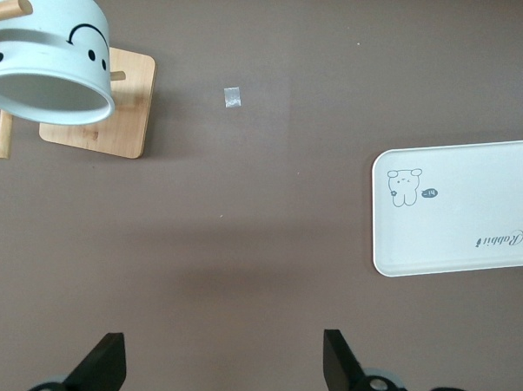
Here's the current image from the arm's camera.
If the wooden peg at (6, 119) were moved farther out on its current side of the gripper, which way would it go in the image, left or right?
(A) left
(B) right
A

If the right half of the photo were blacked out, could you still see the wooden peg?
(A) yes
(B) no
A

